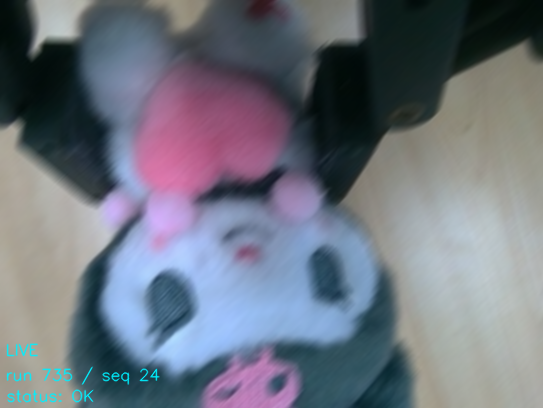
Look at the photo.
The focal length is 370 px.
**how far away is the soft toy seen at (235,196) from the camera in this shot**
That's 3 inches.

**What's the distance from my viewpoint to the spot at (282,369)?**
Roughly 3 inches.

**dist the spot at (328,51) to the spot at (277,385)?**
roughly 3 inches

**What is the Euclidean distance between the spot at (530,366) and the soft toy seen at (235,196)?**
About 9 inches, straight-line.

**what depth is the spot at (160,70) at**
Its depth is about 3 inches.

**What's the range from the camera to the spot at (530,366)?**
Its depth is about 8 inches.

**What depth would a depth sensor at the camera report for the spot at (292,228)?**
Approximately 3 inches.

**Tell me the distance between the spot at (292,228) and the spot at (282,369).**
Roughly 1 inch.

